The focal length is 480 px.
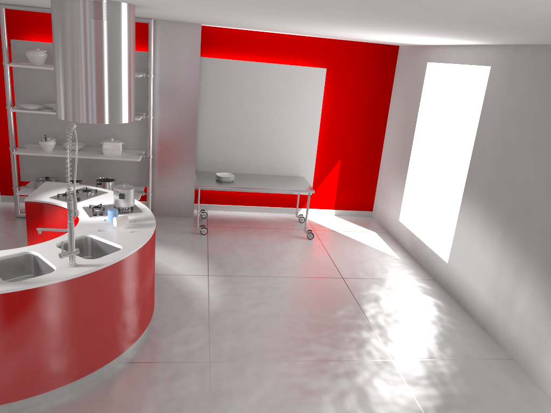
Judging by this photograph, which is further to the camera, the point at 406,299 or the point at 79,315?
the point at 406,299

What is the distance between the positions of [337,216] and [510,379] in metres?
3.94

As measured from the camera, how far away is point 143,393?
3314mm

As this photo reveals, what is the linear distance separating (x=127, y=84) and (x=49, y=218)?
56.3 inches

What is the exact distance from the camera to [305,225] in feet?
21.0

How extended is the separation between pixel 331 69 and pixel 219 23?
191 cm

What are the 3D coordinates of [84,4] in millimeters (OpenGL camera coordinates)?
(-1441, 1527, -3605)

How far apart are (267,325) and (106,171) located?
350cm

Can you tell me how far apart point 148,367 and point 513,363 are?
9.94 feet

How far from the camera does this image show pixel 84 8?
11.9 ft

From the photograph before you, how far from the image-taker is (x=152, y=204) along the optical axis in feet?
21.9

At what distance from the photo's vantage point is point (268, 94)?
6492 mm

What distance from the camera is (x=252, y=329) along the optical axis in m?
4.21

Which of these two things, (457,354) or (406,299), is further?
(406,299)

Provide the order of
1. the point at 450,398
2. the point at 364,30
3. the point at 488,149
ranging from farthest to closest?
the point at 488,149 > the point at 364,30 > the point at 450,398

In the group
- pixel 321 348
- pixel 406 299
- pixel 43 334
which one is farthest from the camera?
pixel 406 299

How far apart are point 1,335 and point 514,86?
4434mm

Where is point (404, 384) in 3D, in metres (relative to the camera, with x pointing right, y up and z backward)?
(0.99, -1.37, -3.67)

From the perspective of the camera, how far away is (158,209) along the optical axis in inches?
264

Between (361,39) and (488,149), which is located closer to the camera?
(488,149)

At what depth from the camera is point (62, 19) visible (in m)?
3.66

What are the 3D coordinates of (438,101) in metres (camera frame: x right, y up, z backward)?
(2.09, 1.34, -6.13)

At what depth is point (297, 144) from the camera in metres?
6.77
